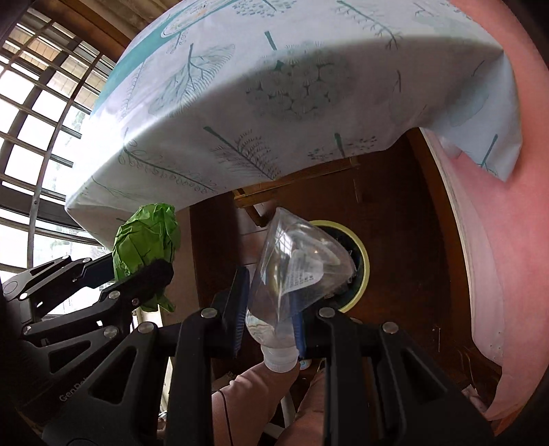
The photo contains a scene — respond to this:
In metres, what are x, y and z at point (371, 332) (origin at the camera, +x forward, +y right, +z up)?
(0.070, 0.042, -0.048)

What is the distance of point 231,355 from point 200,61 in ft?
0.76

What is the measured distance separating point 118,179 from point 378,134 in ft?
1.04

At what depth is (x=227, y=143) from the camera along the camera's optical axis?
199 mm

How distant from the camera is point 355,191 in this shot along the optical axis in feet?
2.32

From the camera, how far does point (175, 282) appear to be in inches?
27.46

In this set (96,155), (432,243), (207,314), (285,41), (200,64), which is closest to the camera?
(207,314)

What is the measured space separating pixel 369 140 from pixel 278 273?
0.639ft

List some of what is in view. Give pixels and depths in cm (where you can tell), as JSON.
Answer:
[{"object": "yellow-rimmed bin", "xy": [360, 271], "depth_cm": 48.4}, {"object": "squashed clear plastic bottle", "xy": [295, 261]}]

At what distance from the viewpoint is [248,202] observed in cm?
72.1

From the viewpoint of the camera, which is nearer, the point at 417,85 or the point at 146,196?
the point at 417,85

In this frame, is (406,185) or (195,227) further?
(195,227)

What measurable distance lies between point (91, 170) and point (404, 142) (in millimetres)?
946

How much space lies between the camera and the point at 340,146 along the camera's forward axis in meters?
0.23

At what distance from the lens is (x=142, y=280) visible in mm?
111

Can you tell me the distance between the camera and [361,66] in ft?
0.38

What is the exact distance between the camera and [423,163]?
491 millimetres

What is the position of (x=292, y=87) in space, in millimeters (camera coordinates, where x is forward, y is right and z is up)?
(139, 18, 96)
